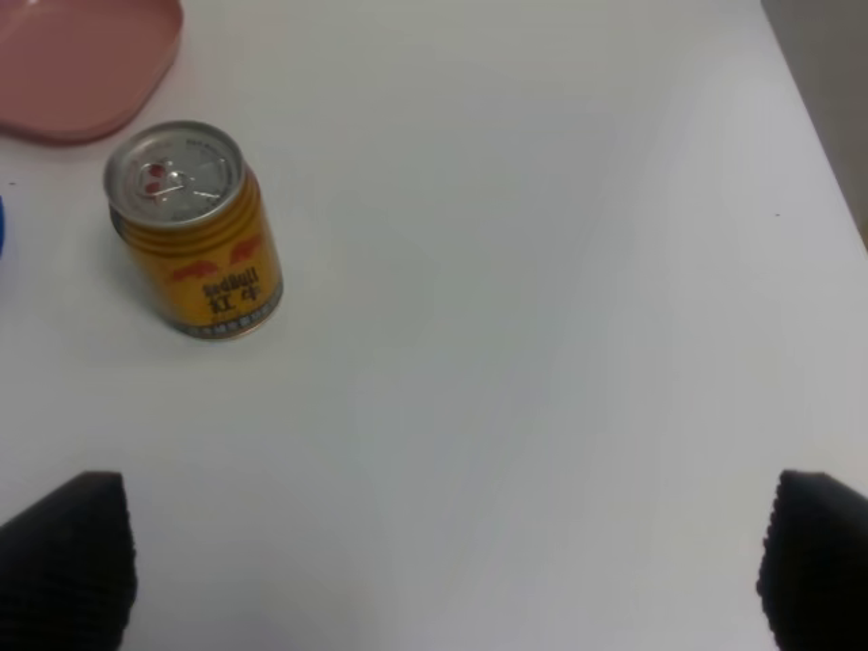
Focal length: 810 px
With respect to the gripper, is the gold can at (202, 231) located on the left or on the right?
Pretty sure it's left.
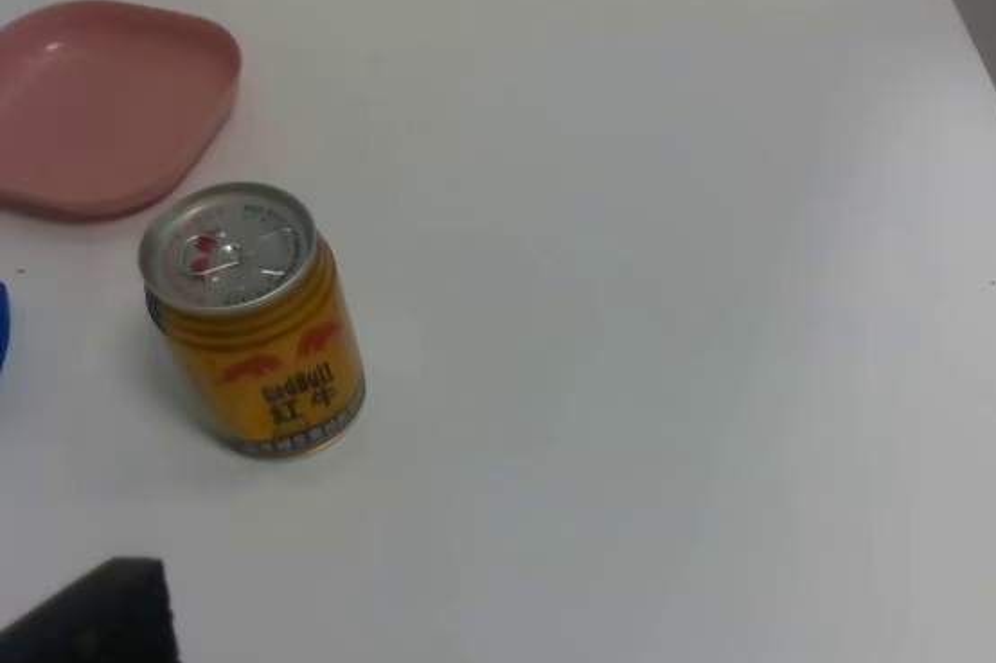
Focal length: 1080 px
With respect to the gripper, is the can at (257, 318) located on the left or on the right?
Pretty sure it's left.
